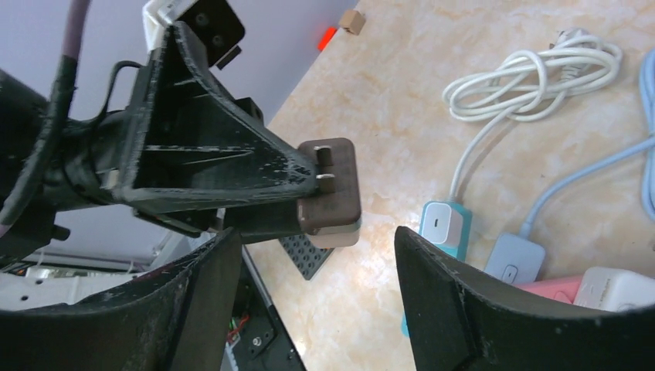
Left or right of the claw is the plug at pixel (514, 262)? I'd say right.
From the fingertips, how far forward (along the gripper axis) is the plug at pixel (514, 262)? It's 7.5 centimeters.
